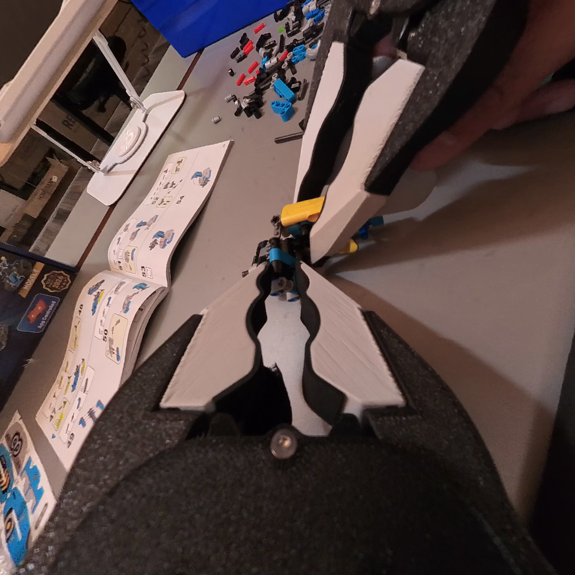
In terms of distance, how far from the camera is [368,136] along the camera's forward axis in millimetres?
96

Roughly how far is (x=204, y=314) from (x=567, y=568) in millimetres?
146

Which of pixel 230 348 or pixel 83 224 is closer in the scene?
pixel 230 348

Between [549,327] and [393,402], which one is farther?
[549,327]

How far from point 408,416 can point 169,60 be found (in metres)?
0.723

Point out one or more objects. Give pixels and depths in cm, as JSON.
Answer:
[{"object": "dark box", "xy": [28, 311], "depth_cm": 32.0}, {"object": "grey table", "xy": [236, 199], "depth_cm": 24.1}, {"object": "open instruction booklet", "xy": [149, 249], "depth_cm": 25.8}, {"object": "blue bin", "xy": [218, 22], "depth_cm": 37.5}]

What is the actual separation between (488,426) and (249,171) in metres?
0.261

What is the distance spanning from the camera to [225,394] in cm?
6.5

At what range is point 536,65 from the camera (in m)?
0.079

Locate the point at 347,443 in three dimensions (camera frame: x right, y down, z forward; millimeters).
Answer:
(13, 33, 51)

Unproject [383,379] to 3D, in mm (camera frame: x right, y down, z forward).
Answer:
(28, 26, 69)

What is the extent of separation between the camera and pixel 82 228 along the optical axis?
412mm

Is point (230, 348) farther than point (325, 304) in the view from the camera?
No

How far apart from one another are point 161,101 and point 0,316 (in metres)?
0.408

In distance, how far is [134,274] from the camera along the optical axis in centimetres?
27.4

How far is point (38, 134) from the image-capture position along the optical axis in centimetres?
283.7

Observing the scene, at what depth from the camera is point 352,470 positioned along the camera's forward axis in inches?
1.87

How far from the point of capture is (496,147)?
14.2cm
